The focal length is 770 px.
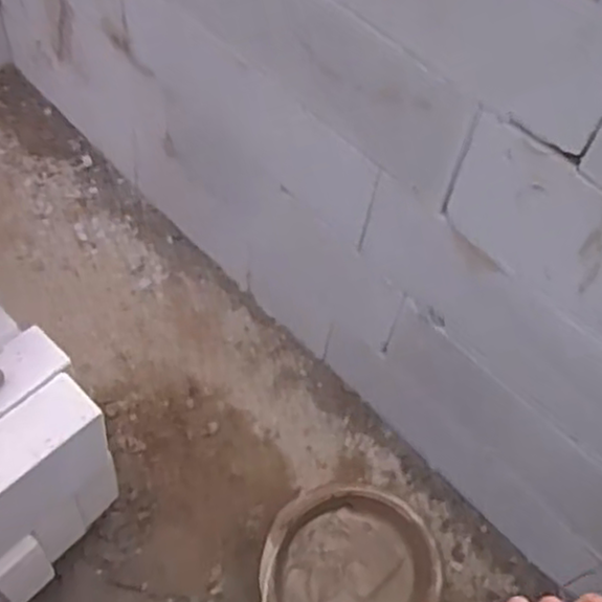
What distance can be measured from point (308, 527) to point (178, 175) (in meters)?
0.751

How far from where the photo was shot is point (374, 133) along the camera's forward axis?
1021 mm

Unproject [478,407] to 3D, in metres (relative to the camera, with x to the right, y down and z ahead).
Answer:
(0.274, 0.168, 1.223)

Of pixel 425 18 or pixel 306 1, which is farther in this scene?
pixel 306 1

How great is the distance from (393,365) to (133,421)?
50.3cm

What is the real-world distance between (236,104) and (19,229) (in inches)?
25.82

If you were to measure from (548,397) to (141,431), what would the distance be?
0.745 m

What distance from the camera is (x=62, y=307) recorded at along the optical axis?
1.558 meters

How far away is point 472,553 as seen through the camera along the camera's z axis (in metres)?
1.393

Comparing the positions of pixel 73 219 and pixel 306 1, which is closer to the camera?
pixel 306 1

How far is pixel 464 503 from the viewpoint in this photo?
1.445 m

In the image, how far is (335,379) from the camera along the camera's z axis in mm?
1527

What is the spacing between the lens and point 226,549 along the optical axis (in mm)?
1358

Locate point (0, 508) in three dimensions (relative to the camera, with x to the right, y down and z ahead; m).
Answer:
(-0.344, 0.237, 0.848)

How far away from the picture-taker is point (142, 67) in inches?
54.80

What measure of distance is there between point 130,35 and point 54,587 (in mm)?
964

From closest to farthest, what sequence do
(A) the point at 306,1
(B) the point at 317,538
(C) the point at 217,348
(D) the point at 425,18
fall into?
(D) the point at 425,18 → (A) the point at 306,1 → (B) the point at 317,538 → (C) the point at 217,348

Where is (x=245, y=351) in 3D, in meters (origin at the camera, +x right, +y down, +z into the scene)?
(-0.115, 0.103, 1.548)

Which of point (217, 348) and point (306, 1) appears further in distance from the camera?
point (217, 348)

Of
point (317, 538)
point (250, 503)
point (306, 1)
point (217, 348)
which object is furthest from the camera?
point (217, 348)

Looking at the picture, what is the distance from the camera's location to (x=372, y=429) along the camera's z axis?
4.782 feet

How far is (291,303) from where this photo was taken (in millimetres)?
1513

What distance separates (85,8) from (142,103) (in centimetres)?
19.4
